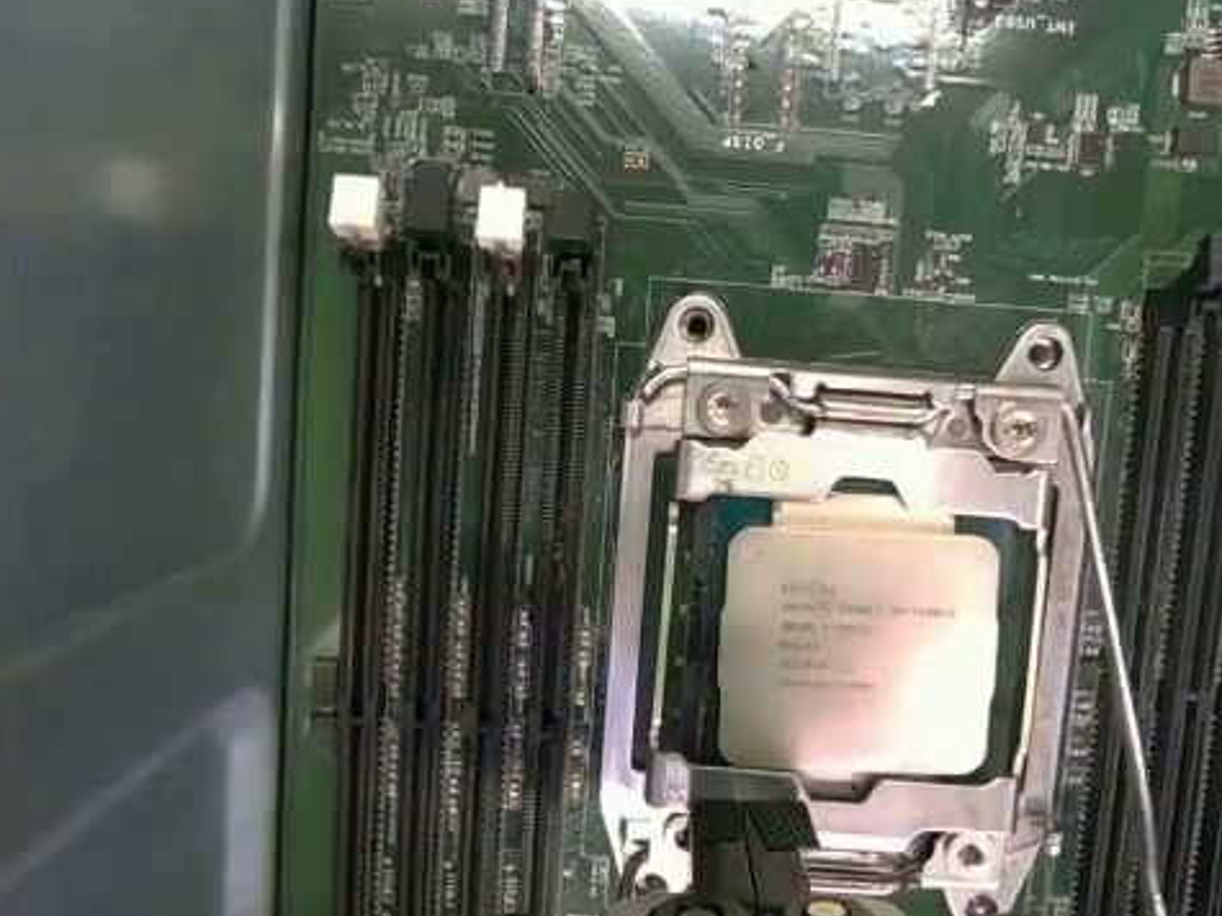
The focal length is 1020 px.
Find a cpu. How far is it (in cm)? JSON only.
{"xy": [865, 647], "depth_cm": 16.2}
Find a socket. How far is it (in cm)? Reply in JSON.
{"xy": [649, 598], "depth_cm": 16.6}
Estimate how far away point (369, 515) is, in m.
0.165
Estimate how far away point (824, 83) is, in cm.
16.1
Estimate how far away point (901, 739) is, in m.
0.164
